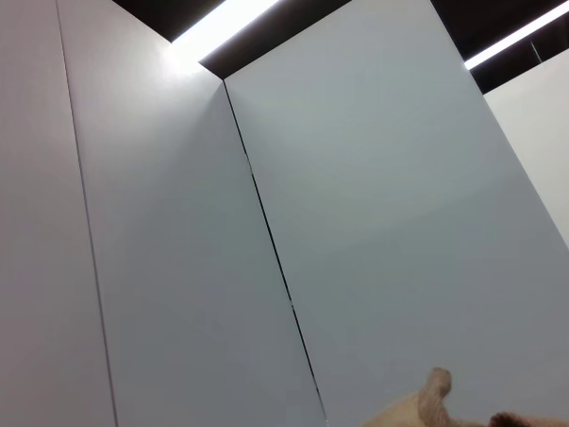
- camera depth of the point at x=443, y=44: 955mm.
- camera-to-point at x=232, y=34 distance: 2697mm.
- nearest pick (the point at x=259, y=216, the point at x=124, y=51): The point at x=124, y=51.
- range the point at x=232, y=34 to the point at x=277, y=372: 2138mm.
- farther from camera (the point at x=16, y=142 vs the point at x=277, y=372): The point at x=277, y=372.
- the point at x=127, y=123 range from camera: 795mm.
- the point at x=259, y=216 distance from the point at x=443, y=44: 426mm.
